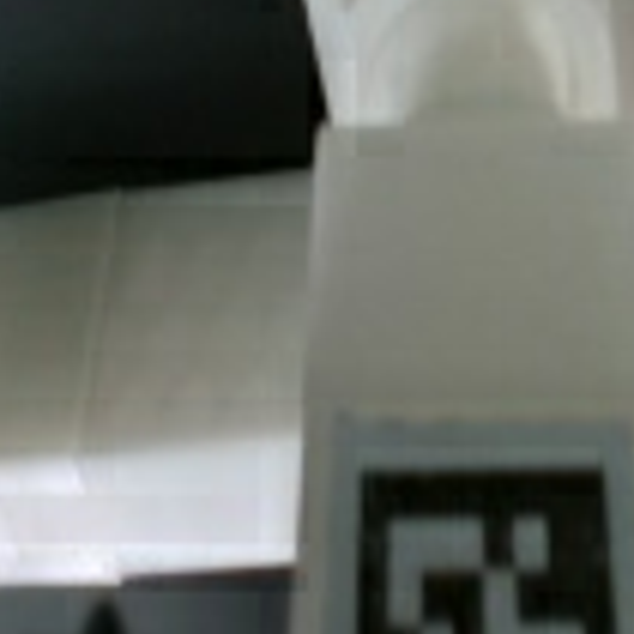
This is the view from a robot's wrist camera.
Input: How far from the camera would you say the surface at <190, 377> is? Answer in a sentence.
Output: Looking through the camera, the surface at <190, 377> is about 15.1 centimeters away.
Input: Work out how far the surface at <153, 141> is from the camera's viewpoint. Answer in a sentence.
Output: The photo places the surface at <153, 141> at a depth of 16.2 centimeters.
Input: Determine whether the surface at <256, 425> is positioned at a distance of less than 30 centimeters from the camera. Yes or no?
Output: Yes.
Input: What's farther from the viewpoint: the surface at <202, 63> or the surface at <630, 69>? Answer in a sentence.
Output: Of the surface at <202, 63> and the surface at <630, 69>, the one with the larger depth is the surface at <202, 63>.
